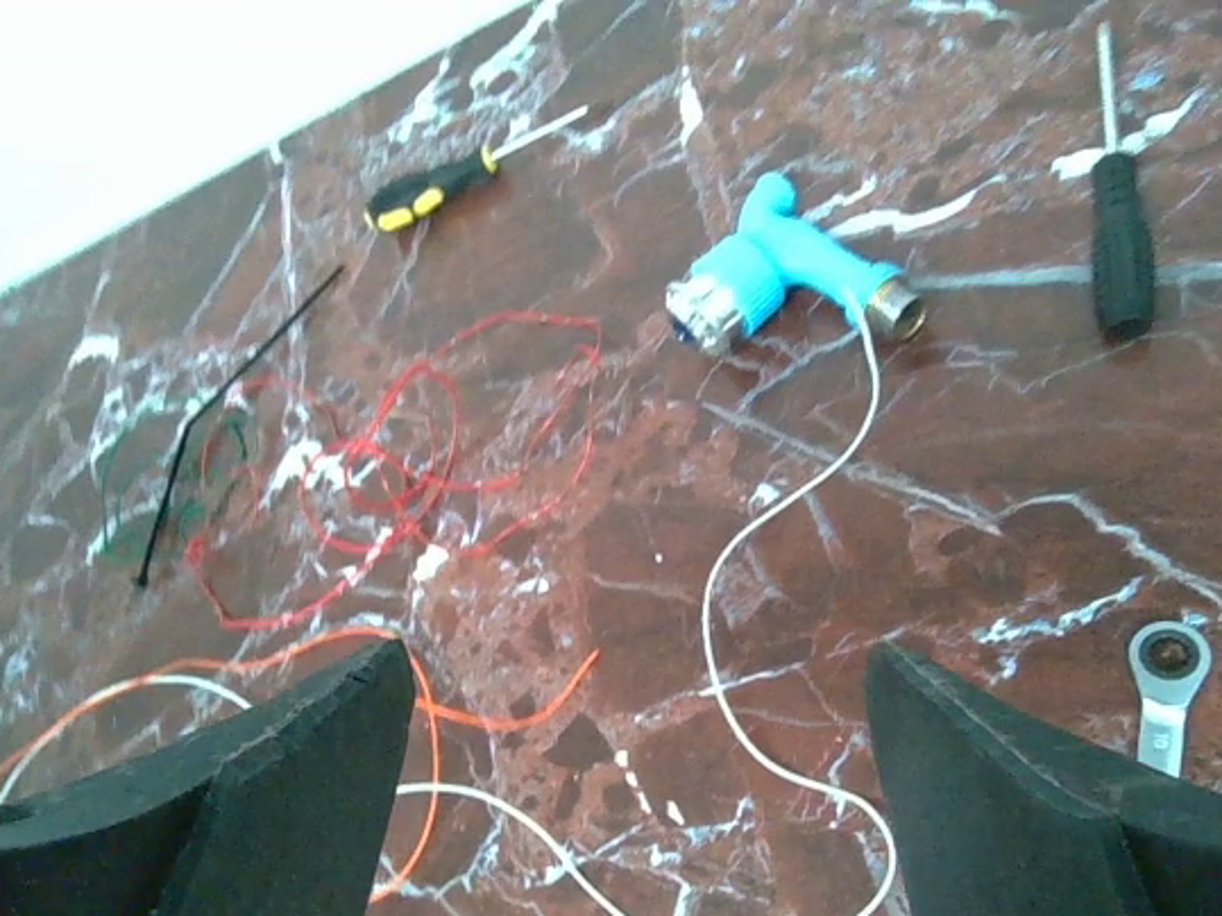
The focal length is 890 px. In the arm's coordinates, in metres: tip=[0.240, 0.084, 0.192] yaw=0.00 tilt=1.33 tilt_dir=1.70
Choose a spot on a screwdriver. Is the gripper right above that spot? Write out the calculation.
Screwdriver: at (406, 198)
Spot straight below the gripper: (878, 803)
Error right in the picture ≈ -0.227 m
Error up in the picture ≈ 0.348 m
Picture right, in the arm's axes = (cos(yaw), sin(yaw)) = (cos(0.00), sin(0.00)) = (1.000, 0.000)
Picture up, in the arm's axes = (-sin(yaw), cos(yaw)) = (0.000, 1.000)
Move = error right × picture right + error up × picture up = -0.227 × (1.000, 0.000) + 0.348 × (0.000, 1.000) = (-0.227, 0.348) m
Target = tip + move = (0.240, 0.084) + (-0.227, 0.348) = (0.013, 0.432) m
Length of the move = √((-0.227)² + 0.348²) = 0.415 m
Lined up (within 0.02 m)? 0.415 ≥ 0.02, so no
